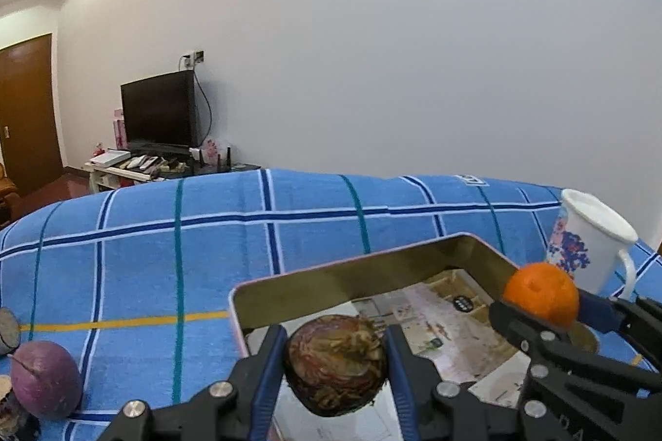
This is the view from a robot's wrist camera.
What distance separates the dark brown mangosteen at (336, 371) from the blue checked cloth at (148, 266)? [centimetres]
I get 18.8 centimeters.
Can I get the width of the dark brown mangosteen? [centimetres]
3.7 centimeters or so.
Which has more distance from the camera: the open metal tin or the dark brown mangosteen?
That would be the open metal tin.
